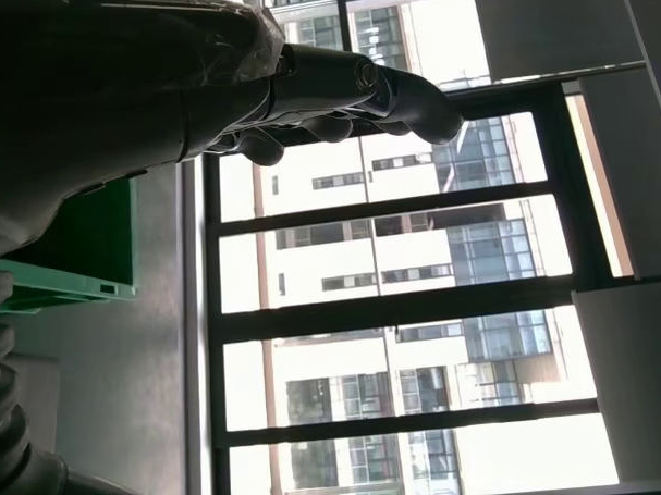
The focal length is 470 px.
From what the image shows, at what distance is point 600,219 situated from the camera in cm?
265.5

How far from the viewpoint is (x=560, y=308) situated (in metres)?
2.596

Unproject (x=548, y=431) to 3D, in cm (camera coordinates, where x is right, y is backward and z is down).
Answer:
(114.2, -245.0, 96.7)

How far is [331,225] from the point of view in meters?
2.890

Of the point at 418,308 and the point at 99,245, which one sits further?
the point at 418,308

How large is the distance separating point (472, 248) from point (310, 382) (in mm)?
1212

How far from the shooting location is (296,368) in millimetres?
2735

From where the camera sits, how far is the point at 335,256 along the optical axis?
284.0 cm

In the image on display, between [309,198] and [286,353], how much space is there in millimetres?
950

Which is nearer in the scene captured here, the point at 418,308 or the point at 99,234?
the point at 99,234

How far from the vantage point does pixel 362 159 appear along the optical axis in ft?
9.727

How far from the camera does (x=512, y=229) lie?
2.724 meters

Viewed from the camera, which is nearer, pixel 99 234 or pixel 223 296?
pixel 99 234

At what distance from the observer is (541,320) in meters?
2.604

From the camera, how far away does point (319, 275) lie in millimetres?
2826

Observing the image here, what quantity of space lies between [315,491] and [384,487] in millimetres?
385

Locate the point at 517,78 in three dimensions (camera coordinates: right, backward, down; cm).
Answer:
(112.0, -282.4, -101.0)

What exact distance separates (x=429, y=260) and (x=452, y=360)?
1.905 ft

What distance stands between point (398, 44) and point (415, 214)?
1196 mm

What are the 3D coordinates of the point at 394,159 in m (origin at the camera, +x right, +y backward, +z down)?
(0.398, -2.940, -0.547)

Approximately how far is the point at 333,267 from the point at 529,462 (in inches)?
58.61
